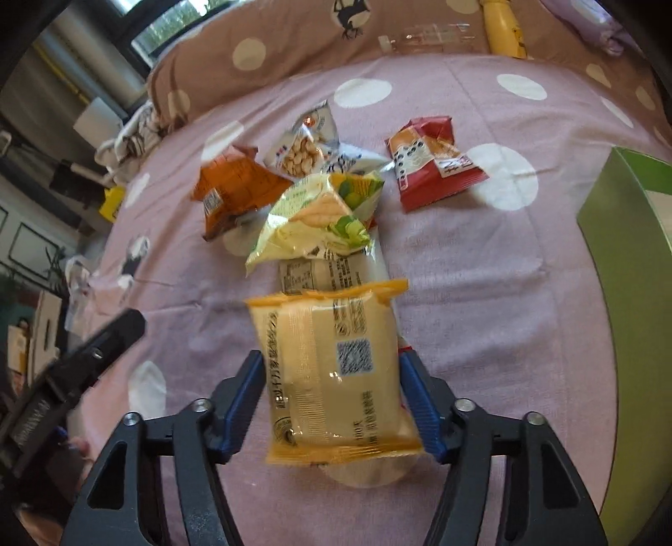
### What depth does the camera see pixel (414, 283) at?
0.144 meters

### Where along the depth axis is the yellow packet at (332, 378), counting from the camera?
0.095 meters

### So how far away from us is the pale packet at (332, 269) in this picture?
0.151 meters

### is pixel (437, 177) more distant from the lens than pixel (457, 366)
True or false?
True

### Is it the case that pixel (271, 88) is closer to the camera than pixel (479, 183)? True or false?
False

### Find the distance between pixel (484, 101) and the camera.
0.178 meters

